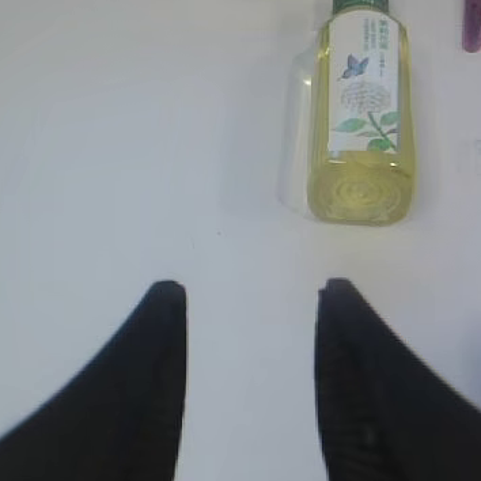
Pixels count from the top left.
I need to move sideways to line up with the bottle near (363, 151), and the move is 6.4 cm to the right.
The axial distance from the jaws to the bottle near (363, 151) is 23.9 cm.
